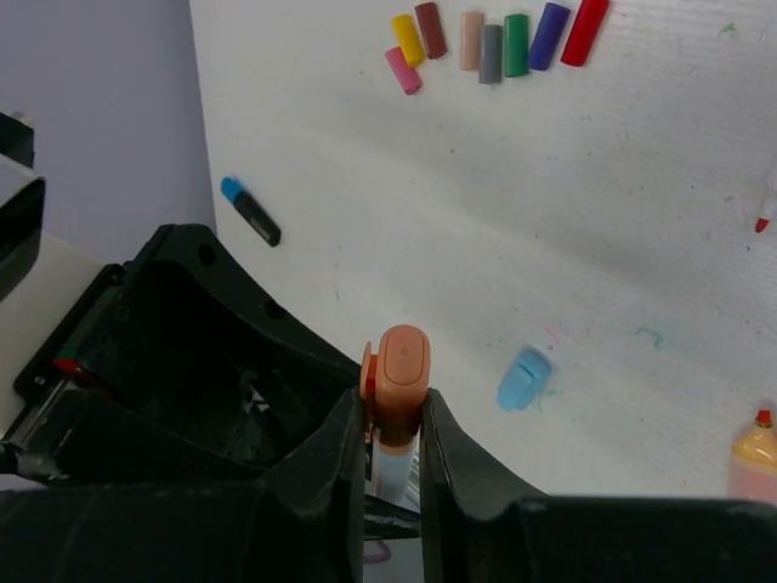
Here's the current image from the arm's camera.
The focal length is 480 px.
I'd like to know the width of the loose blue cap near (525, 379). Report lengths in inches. roughly 1.0in
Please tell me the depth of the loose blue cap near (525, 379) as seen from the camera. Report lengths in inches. roughly 12.4in
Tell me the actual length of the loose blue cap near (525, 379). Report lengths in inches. roughly 1.9in
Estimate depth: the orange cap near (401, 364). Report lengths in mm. roughly 129mm
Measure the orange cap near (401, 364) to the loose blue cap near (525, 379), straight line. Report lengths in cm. roughly 20.5cm
